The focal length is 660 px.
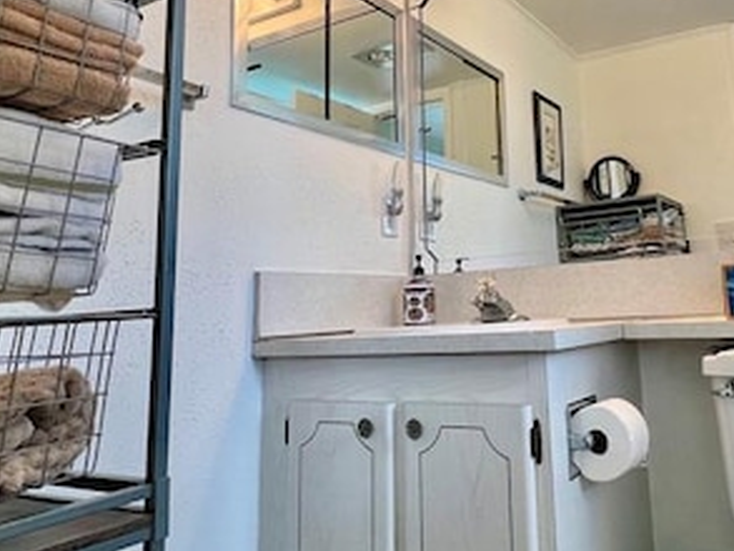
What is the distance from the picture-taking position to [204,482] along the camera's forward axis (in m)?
1.50

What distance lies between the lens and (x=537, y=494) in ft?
3.81

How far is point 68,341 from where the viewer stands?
4.01ft

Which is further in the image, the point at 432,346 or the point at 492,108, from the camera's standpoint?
the point at 492,108

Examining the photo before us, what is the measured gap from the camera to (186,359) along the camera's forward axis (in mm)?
1472

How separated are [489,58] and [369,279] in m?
0.78

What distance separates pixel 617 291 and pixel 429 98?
0.86 m

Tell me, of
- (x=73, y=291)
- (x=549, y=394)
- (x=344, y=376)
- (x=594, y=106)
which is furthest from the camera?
(x=594, y=106)

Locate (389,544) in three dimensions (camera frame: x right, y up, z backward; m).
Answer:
(0.06, -0.50, -1.34)

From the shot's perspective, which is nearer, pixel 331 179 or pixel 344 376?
pixel 344 376

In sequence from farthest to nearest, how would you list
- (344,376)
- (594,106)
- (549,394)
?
(594,106)
(344,376)
(549,394)

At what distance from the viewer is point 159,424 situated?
0.96 metres

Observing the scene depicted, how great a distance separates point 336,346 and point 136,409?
36cm

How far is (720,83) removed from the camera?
1.56m

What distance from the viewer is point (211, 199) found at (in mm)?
1529

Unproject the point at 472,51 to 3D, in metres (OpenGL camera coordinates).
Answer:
(0.34, 0.71, -2.02)

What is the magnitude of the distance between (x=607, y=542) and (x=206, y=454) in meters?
0.82

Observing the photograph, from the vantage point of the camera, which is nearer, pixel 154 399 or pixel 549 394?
pixel 154 399

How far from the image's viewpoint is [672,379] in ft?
5.05

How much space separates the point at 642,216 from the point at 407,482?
92cm

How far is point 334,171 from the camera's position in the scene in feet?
6.00

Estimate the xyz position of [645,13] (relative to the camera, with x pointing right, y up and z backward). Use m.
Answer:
(0.79, 0.75, -1.70)

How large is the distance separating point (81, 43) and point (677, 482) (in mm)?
1493
